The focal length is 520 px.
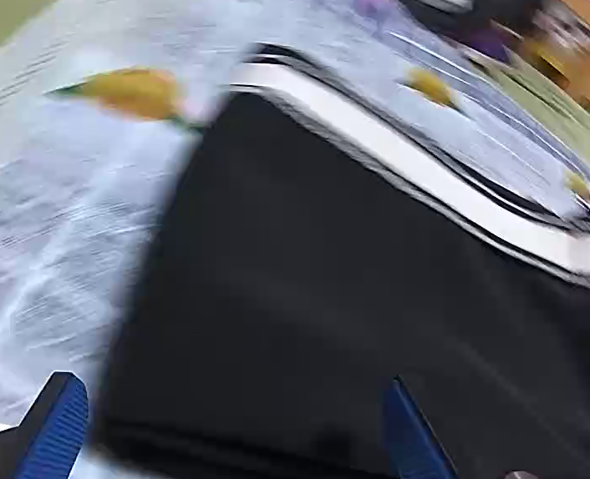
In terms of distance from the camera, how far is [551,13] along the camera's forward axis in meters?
1.801

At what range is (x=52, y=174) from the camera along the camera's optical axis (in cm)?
18.8

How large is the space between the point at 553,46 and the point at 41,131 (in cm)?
198.2

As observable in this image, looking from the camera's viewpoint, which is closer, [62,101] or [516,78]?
[62,101]

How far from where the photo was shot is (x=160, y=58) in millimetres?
300

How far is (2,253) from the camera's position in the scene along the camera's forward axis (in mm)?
152

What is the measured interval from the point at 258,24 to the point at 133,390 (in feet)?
1.153

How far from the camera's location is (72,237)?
6.80 inches

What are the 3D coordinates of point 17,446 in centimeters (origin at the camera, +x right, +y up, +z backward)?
(-4.9, -3.7, -7.6)

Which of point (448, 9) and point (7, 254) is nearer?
point (7, 254)

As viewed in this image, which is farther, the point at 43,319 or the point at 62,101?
the point at 62,101

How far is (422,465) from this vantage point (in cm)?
9.1

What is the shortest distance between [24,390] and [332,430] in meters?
0.098

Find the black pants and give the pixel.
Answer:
(328,304)

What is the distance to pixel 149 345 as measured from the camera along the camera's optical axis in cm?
15.4

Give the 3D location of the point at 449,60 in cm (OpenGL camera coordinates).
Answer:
(21.5, 24.3, -65.3)

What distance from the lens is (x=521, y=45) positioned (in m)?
1.799

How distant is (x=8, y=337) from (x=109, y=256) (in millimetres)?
51
